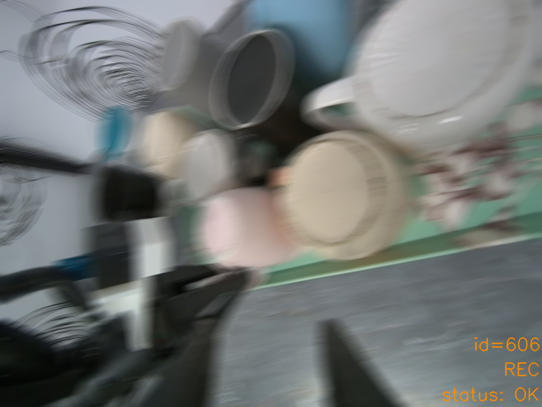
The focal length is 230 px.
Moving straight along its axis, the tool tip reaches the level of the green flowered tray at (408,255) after 9 cm.
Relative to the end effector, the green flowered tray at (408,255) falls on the right.
